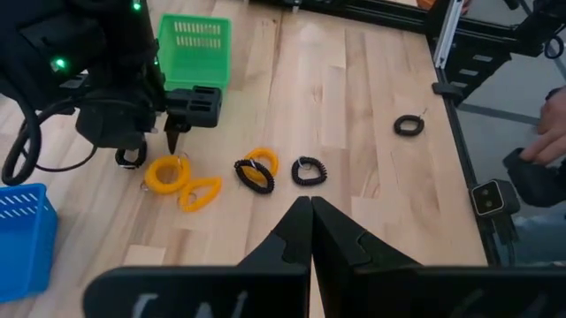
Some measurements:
Sideways, where's the orange keychain located at column 260, row 153 compared to the fingertips, in centimeters? Round it. Use signs: + is right. -> -5
How far forward, along the gripper's axis, is the black spring keychain located at column 307, row 182 from the tips of the jaws, in centimeters? Round it. -> 28
Give the along-axis distance from the fingertip plane to the orange keychain located at column 260, row 153. Measure in centimeters. Round it. -> 30
